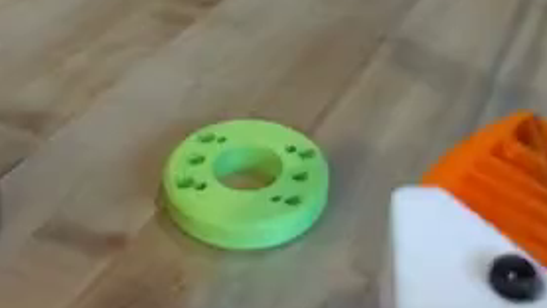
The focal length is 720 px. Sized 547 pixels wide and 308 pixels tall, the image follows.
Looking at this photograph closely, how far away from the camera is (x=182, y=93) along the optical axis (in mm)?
480

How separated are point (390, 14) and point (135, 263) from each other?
302 mm

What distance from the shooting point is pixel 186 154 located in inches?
15.82

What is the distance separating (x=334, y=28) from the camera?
1.793 ft

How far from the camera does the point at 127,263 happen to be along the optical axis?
36.9cm

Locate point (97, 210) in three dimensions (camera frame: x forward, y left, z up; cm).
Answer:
(39.7, 9.2, -2.9)

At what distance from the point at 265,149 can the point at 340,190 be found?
49mm

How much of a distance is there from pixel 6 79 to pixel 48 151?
3.34 inches

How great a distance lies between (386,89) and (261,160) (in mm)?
121

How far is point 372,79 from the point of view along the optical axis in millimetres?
495

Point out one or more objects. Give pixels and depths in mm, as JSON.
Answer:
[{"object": "lime green disc", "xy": [245, 180], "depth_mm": 408}]

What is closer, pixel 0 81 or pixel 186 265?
pixel 186 265

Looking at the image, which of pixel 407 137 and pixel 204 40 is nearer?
pixel 407 137

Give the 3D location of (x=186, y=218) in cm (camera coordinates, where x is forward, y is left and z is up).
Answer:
(37.2, 4.3, -3.2)

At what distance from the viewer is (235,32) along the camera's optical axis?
541mm

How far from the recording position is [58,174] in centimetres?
41.9

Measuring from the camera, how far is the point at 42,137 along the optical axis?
443 mm

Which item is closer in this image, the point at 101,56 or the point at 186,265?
the point at 186,265
